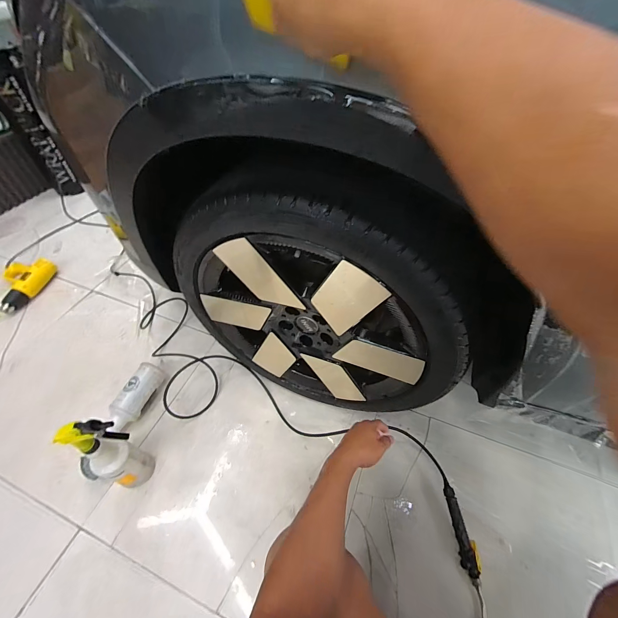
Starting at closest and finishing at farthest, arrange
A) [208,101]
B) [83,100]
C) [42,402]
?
[208,101]
[83,100]
[42,402]

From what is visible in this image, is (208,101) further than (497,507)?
No

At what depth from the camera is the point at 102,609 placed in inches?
26.49

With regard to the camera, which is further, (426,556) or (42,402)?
(42,402)

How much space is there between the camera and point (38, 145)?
133.5cm

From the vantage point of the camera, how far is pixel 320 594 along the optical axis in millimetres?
385

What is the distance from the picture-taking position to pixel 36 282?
1118 mm

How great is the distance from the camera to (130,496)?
0.775m

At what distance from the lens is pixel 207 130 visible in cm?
38.0

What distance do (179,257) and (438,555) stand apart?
2.934ft

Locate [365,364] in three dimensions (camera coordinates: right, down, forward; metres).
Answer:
(0.128, 0.124, 0.668)

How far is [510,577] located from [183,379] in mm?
982

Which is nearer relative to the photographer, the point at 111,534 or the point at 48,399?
the point at 111,534

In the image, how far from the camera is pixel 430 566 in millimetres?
679

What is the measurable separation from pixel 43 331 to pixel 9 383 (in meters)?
0.200

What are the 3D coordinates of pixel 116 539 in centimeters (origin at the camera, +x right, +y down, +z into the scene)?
(-46.8, 56.2, 72.3)

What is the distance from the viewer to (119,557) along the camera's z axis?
71.5cm

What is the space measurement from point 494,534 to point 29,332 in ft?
5.183

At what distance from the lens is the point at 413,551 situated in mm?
698

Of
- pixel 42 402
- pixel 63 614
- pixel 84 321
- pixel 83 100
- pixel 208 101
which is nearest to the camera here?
pixel 208 101

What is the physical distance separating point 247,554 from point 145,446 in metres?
0.395

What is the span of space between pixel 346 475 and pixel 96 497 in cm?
70.5

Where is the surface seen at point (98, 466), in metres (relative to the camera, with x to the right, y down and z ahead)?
(-0.461, 0.345, 0.652)
